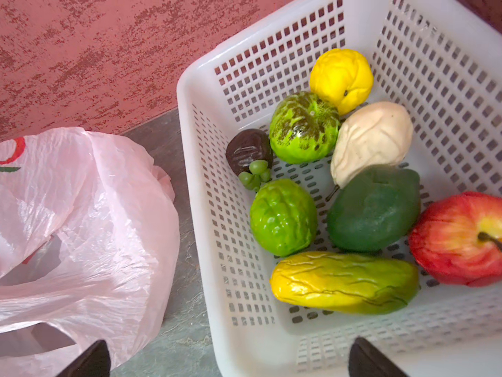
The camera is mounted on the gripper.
how do i move the hand so it points straight at the white perforated basket at (497, 116), left/right and up/down
211 millimeters to the right, 65 millimeters up.
how do i move the hand so it points straight at the yellow fruit at (341, 81), left/right and up/down
132 millimeters to the right, 87 millimeters up.
Along the approach axis, how far is the yellow fruit at (341, 81) ahead of the jaws?
245 millimeters.
Is the green fruit at (282, 211) at a distance of less than 80 millimeters from the tips of the gripper fingers?
No.
Where does the plastic bag at (50, 200) sit, left or right, with respect to the gripper?
Left.
